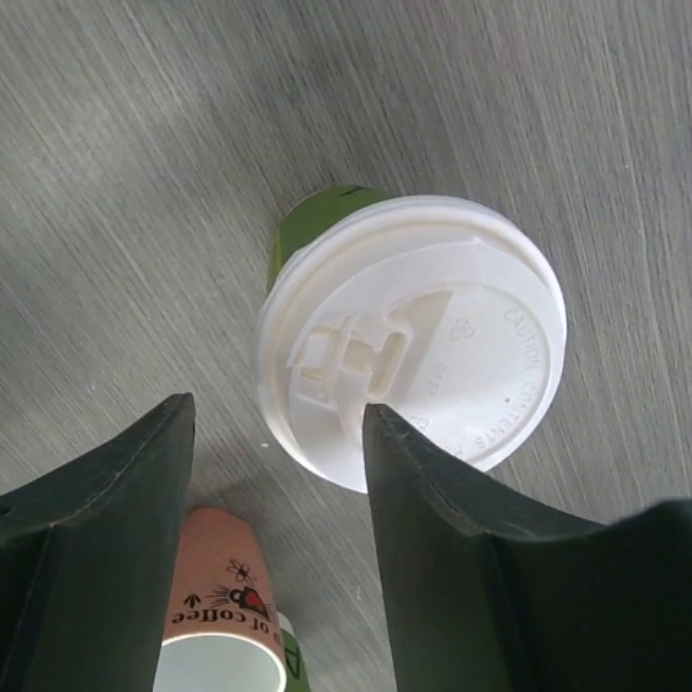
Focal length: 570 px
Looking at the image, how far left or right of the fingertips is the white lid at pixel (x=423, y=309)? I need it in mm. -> 38mm right
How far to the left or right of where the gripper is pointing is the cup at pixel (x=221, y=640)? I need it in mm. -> 25mm left
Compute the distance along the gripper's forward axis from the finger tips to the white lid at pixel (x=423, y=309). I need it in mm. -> About 18mm
